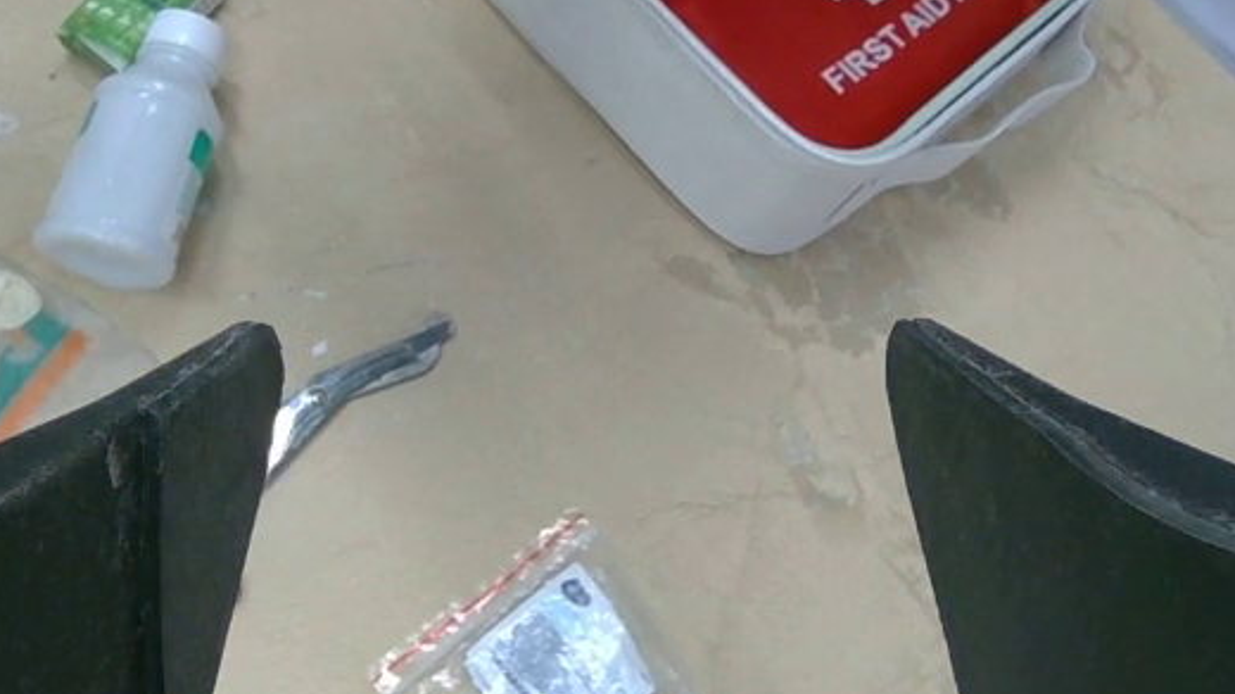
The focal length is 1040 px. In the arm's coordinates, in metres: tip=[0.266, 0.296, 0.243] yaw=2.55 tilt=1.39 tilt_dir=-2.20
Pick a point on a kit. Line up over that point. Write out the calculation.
Kit: at (663, 96)
Where the gripper would land: (454, 592)
Offset right in the image ≈ 0.064 m
Offset up in the image ≈ 0.176 m
Image right, in the arm's axes = (cos(yaw), sin(yaw)) = (cos(2.55), sin(2.55)) = (-0.830, 0.558)
Image up, in the arm's axes = (-sin(yaw), cos(yaw)) = (-0.558, -0.830)
Move = offset right × image right + offset up × image up = 0.064 × (-0.830, 0.558) + 0.176 × (-0.558, -0.830) = (-0.151, -0.110) m
Target = tip + move = (0.266, 0.296) + (-0.151, -0.110) = (0.115, 0.186) m
Length of the move = √((-0.151)² + (-0.110)²) = 0.187 m
Lined up already (within 0.02 m)? 0.187 ≥ 0.02, so no
